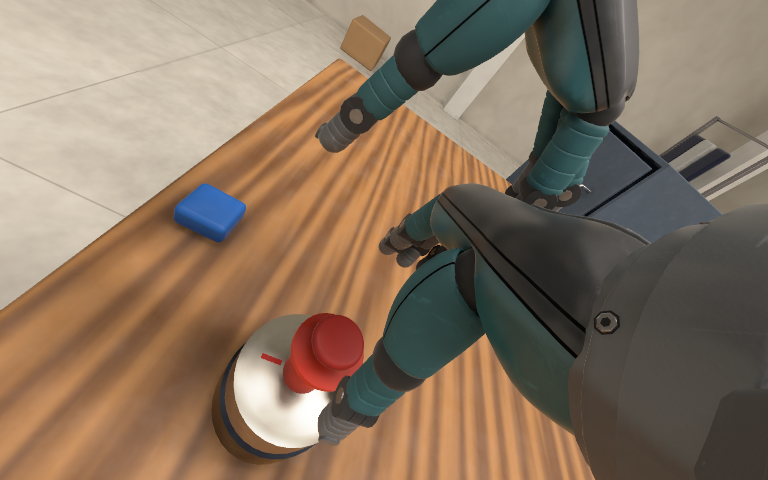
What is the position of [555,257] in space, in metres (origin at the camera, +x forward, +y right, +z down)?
(0.063, 0.037, 0.004)

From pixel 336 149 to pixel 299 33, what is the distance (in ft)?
12.375

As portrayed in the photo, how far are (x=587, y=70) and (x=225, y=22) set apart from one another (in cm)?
316.4

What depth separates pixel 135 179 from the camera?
1192 mm

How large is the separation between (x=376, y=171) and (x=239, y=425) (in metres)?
0.544

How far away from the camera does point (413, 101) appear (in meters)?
3.878

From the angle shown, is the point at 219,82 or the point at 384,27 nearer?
the point at 219,82

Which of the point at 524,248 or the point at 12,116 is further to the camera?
the point at 12,116

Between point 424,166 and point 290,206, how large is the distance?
1.564ft

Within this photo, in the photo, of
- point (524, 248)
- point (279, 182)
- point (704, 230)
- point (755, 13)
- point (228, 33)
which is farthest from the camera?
point (755, 13)

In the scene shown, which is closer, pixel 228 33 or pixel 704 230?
pixel 704 230

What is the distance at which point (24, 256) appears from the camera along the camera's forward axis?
869 mm

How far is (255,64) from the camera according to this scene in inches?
88.45

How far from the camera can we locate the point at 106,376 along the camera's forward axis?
0.238 meters

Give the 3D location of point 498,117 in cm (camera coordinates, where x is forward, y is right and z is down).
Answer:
(458.4, 179.6, -192.1)

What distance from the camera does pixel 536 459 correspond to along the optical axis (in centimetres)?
42.4

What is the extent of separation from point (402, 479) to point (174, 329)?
0.280 m

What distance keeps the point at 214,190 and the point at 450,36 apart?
0.351 metres

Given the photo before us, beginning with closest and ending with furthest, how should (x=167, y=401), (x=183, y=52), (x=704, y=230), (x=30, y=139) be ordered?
(x=704, y=230), (x=167, y=401), (x=30, y=139), (x=183, y=52)

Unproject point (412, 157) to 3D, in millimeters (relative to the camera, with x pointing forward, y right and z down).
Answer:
(818, 80, -231)

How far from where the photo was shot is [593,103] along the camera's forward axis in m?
0.110

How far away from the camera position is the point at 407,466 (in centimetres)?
32.2

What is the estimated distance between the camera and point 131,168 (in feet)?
3.974
